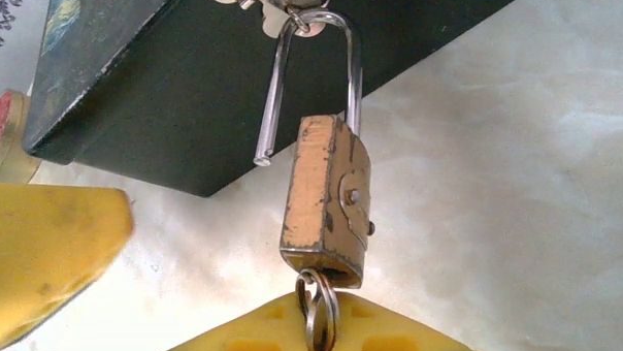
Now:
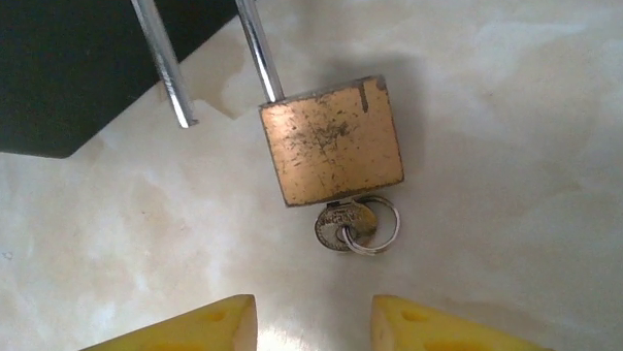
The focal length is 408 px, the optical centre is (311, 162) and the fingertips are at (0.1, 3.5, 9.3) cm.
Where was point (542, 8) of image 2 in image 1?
[616, 103]
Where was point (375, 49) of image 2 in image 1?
[471, 127]
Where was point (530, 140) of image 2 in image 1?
[604, 211]
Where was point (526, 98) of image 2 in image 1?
[601, 176]
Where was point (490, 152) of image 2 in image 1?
[567, 218]
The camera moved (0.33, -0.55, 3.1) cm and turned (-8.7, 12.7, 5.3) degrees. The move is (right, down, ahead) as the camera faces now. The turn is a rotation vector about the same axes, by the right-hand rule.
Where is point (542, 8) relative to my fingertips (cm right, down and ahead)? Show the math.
Same point in image 1: (616, 103)
Lens distortion: small
With the camera's turn undone = (616, 103) rotated by (8.7, -12.7, -5.3) degrees = (493, 27)
Disparity in x = 493 - 542 = -49 px
Pixels from centre = 493 - 311 = 182 px
Depth = (focal length * move right - pixels from centre * move ahead) / disparity = (408 * 0.33 - 182 * 3.1) / (-49) = (134.64 - 564.2) / (-49) = -429.56 / (-49) = 8.8 cm
Right of the camera = (x - centre x) * depth / focal length = (542 - 311) * 8.8 / 408 = 5.0 cm
Down from the camera = (y - centre y) * depth / focal length = (8 - 162) * 8.8 / 408 = -3.3 cm
From the fingertips = (right, down, depth) - fingertips = (5.0, -3.3, 8.8) - (0.1, 3.5, 9.3) = (4.9, -6.8, -0.5) cm
Between the fingers? no
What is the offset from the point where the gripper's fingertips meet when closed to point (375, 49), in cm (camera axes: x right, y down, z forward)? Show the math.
Same point in image 1: (471, 127)
Lens distortion: small
With the camera's turn undone = (471, 127) rotated by (8.7, -12.7, -5.3) degrees = (370, 57)
Disparity in y = 57 - 49 = 8 px, too small to triangulate
Depth ≈ 11.0 cm
Right of the camera = (x - centre x) * depth / focal length = (375 - 311) * 11.0 / 408 = 1.7 cm
Down from the camera = (y - centre y) * depth / focal length = (49 - 162) * 11.0 / 408 = -3.0 cm
From the fingertips = (right, down, depth) - fingertips = (1.7, -3.0, 11.0) - (0.1, 3.5, 9.3) = (1.6, -6.5, 1.7) cm
Between the fingers? no
